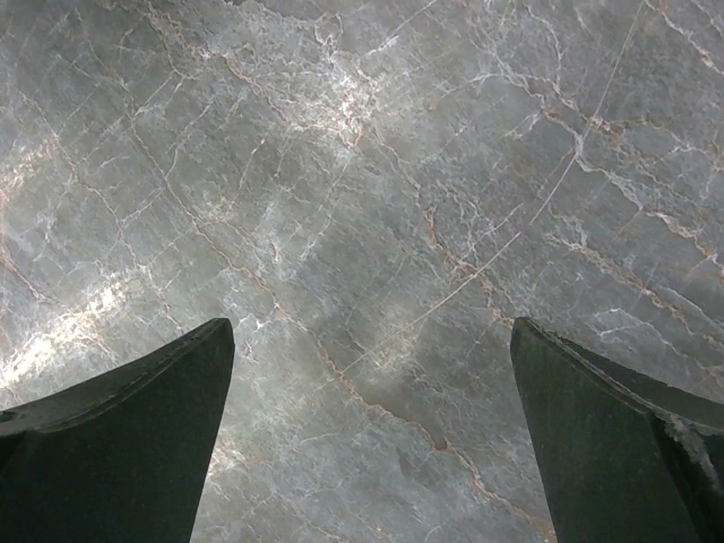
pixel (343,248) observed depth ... 0.178 m.
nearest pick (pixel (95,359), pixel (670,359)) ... Pixel (670,359).
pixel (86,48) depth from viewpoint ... 0.199 m.
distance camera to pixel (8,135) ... 0.214 m.
